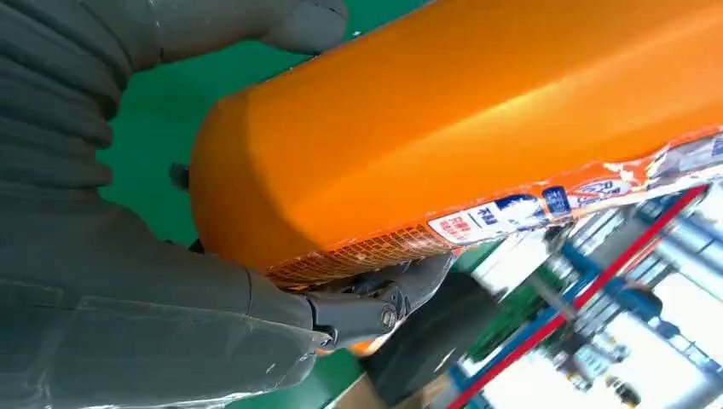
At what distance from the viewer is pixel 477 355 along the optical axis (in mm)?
2486

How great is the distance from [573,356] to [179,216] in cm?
448.8

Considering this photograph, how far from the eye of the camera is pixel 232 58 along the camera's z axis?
20.6 cm

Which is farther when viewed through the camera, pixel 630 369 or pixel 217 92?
pixel 630 369

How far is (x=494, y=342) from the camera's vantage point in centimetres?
245.6

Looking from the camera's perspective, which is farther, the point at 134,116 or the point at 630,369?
the point at 630,369

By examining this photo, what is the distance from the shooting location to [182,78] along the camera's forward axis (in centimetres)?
19.7

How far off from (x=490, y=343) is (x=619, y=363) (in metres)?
2.172

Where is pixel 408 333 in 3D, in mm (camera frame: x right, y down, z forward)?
(77, 203, 591)

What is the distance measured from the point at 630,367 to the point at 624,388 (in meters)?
0.206

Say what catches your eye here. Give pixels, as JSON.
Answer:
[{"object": "bottle", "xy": [477, 119]}]

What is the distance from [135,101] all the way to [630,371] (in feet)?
15.438

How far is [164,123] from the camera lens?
0.207 metres

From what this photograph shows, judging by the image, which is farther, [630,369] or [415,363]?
[630,369]

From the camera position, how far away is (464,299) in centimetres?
62.0

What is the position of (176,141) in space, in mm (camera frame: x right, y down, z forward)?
(-110, -39, 218)

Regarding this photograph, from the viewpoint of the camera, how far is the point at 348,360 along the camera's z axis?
69.9 cm

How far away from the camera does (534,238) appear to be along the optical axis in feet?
2.931
